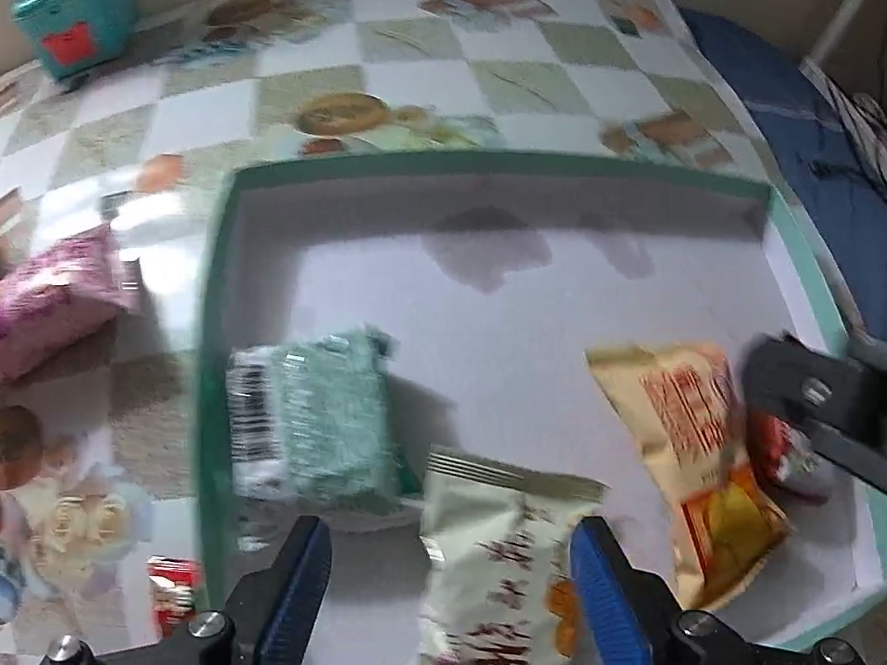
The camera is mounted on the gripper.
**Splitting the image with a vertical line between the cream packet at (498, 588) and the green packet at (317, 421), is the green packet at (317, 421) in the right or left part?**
left

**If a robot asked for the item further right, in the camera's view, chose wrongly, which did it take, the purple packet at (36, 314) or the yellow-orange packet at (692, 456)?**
the purple packet

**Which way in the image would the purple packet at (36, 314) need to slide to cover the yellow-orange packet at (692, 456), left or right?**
right

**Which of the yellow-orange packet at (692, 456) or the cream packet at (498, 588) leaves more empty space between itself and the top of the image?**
the cream packet

